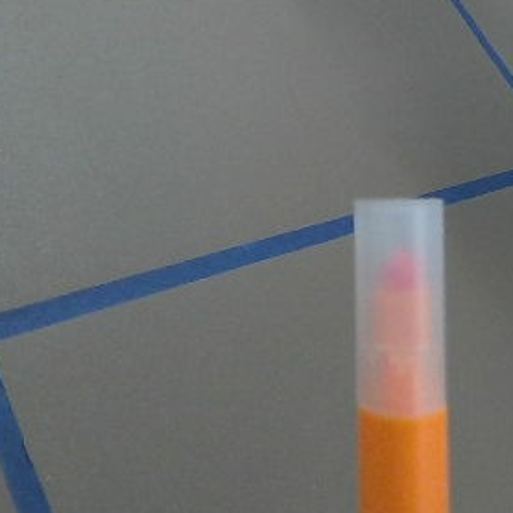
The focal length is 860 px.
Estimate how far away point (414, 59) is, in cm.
54.8
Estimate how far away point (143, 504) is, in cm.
29.7
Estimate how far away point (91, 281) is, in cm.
33.7
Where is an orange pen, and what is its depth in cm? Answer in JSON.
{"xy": [405, 430], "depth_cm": 13.7}
